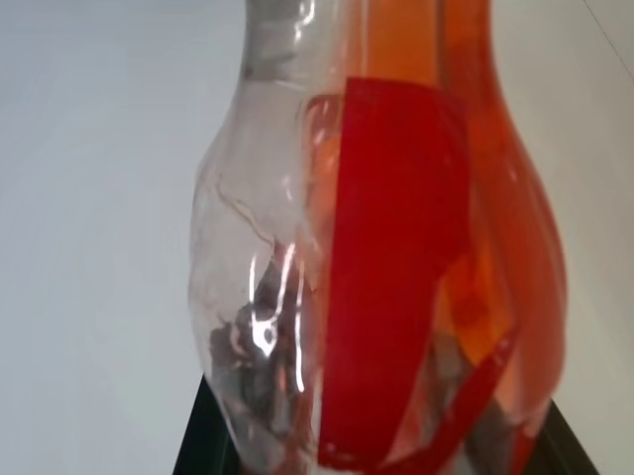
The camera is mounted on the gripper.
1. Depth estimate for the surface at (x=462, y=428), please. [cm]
That's 6.4 cm.
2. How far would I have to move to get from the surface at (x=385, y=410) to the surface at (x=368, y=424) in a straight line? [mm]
Best guess: 6 mm.
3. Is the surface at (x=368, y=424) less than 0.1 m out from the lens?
Yes
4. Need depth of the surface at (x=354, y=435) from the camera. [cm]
The camera is 6.8 cm from the surface at (x=354, y=435).
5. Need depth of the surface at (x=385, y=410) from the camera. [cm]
Roughly 7.6 cm.
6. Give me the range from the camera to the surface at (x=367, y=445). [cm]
Roughly 6.6 cm from the viewpoint.
